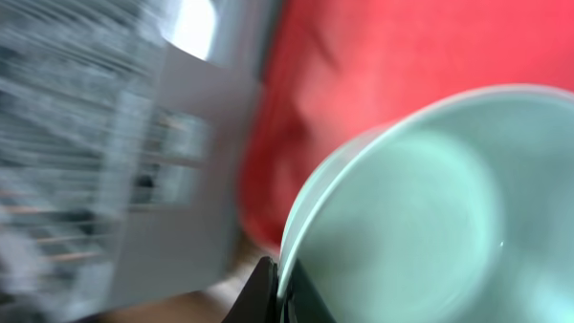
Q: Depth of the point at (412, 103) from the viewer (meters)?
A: 0.18 m.
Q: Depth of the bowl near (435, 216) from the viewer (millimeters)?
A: 121 mm.
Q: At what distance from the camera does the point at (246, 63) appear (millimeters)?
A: 205 mm.
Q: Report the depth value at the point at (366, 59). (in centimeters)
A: 20 cm.
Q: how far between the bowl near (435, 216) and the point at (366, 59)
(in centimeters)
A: 12 cm.
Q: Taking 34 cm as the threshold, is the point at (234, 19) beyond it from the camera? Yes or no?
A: No.
